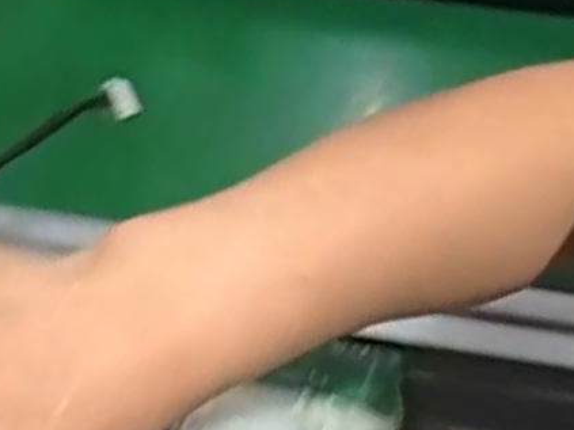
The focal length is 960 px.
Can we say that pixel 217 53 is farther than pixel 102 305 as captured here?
Yes

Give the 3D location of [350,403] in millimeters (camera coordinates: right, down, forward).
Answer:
(26, 76, 396)

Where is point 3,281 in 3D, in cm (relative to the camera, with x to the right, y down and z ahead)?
(-6.7, 1.6, 22.9)

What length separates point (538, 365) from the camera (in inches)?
16.66

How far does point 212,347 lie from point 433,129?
0.390ft

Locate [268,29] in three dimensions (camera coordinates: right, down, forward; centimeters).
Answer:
(-1.2, -11.6, 59.2)

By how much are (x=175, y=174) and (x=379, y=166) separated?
343mm

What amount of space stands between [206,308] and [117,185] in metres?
0.397

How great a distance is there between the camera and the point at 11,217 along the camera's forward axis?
0.453m

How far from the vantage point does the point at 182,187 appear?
637 millimetres

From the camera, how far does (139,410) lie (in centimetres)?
23.9

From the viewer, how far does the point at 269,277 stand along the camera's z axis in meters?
0.257

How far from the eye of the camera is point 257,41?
0.595m

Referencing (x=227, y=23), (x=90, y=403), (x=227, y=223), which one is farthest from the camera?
(x=227, y=23)

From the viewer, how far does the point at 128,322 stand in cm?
24.0

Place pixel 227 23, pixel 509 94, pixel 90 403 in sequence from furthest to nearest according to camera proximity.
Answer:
pixel 227 23, pixel 509 94, pixel 90 403

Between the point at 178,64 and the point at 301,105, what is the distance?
8.3 centimetres

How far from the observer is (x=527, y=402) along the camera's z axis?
1.458 ft

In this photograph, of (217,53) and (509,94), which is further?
(217,53)

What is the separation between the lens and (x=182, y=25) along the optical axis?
1.954 feet

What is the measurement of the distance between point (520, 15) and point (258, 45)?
0.166 meters

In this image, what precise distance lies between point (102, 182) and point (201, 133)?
73 millimetres
